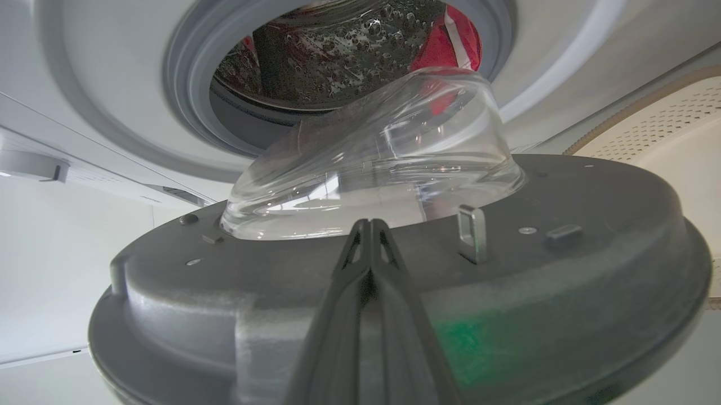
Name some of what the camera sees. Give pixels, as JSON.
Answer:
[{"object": "glass bowl", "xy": [383, 152]}]

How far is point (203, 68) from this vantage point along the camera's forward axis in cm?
15.5
